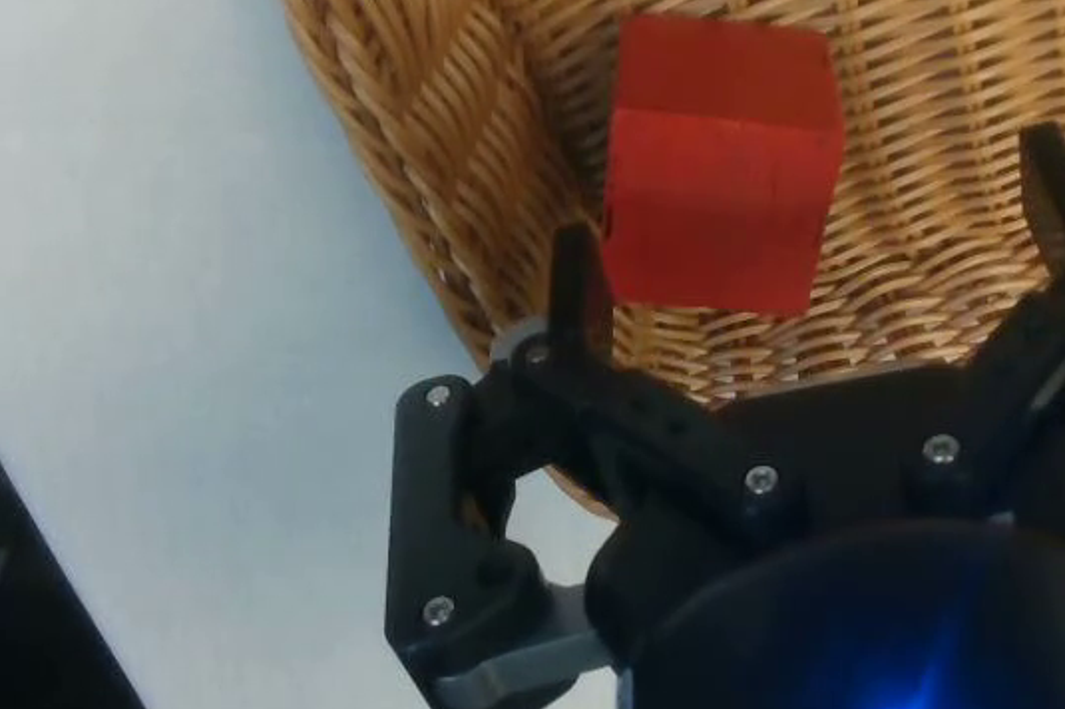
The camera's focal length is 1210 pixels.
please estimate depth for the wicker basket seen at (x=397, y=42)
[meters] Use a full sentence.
The wicker basket seen at (x=397, y=42) has a depth from the camera of 0.255 meters.
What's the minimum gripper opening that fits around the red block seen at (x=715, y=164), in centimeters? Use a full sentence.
A gripper closing on the red block seen at (x=715, y=164) needs an opening of about 4.9 centimeters.
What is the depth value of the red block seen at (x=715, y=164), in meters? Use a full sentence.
The red block seen at (x=715, y=164) has a depth from the camera of 0.256 meters.
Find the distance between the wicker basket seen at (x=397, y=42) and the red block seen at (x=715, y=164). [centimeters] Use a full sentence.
The straight-line distance between the wicker basket seen at (x=397, y=42) and the red block seen at (x=715, y=164) is 7.1 centimeters.
